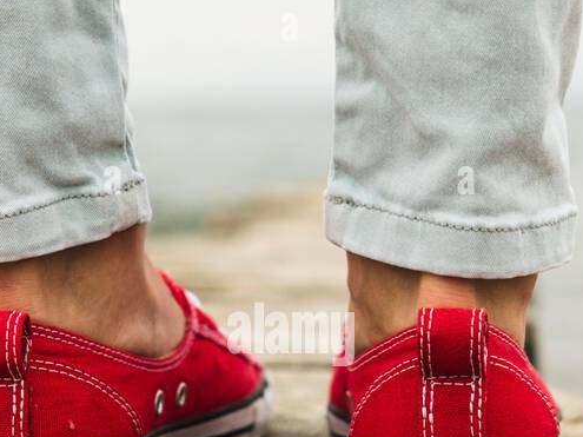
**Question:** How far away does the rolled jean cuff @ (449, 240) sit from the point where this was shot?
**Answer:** Approx. 0.710 m.

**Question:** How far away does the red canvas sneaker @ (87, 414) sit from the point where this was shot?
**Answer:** Approx. 0.740 m.

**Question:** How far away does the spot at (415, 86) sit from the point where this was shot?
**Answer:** Approx. 0.705 m.

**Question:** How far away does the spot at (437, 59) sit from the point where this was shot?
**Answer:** Approx. 0.700 m.

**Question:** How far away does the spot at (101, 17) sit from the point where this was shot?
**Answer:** Approx. 0.727 m.

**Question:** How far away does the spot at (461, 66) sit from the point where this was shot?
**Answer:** Approx. 0.698 m.

